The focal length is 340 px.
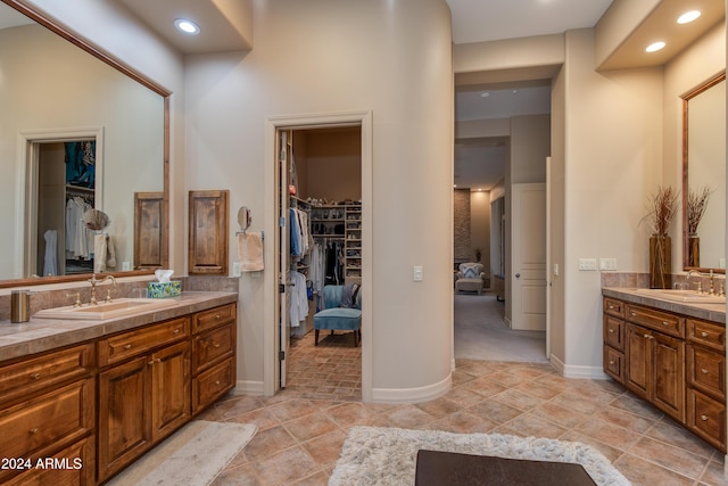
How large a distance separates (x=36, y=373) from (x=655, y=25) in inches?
185

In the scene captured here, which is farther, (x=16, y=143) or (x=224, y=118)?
(x=224, y=118)

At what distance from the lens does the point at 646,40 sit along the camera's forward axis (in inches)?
117

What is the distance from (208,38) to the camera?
2975mm

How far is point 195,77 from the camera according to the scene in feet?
10.6

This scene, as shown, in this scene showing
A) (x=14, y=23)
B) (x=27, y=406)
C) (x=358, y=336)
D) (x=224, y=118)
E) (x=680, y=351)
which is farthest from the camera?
(x=358, y=336)

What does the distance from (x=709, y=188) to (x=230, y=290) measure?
4.28 metres

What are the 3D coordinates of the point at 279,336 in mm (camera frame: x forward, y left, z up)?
(3191, 800, -881)

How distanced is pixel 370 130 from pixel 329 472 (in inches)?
100

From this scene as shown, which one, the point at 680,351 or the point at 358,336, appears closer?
the point at 680,351

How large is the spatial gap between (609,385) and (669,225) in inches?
64.8

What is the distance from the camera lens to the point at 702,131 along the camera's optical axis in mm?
2943

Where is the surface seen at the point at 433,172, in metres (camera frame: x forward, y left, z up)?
(3.05, -0.63, 0.64)

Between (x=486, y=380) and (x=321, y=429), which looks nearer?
(x=321, y=429)

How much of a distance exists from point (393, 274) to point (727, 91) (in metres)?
2.51

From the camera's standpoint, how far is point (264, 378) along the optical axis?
3.09 m

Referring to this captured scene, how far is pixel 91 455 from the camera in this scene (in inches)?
68.4

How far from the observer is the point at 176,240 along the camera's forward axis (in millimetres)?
3143

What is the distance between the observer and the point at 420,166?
2969mm

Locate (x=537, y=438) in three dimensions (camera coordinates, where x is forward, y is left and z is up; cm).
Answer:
(234, -120, -135)

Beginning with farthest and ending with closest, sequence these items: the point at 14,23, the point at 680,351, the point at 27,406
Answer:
the point at 680,351 > the point at 14,23 > the point at 27,406

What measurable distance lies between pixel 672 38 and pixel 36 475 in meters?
5.18

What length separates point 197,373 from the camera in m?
2.59
